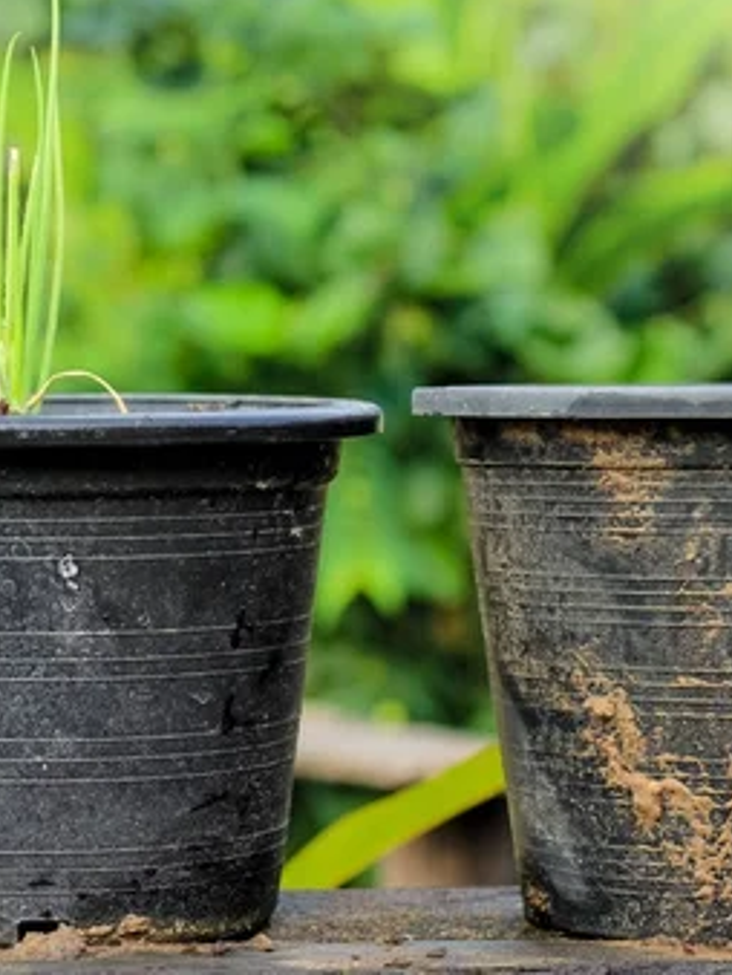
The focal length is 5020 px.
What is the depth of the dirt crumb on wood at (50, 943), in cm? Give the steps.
Edges: (11, 949), (87, 940)
Real size: about 2.6 cm
Size in the image = sqrt((87 - 11)^2 + (949 - 940)^2) = 77 px
Distance from the camera = focal length * real size / size in the image = 5020 * 2.6 / 77 = 169.5 cm
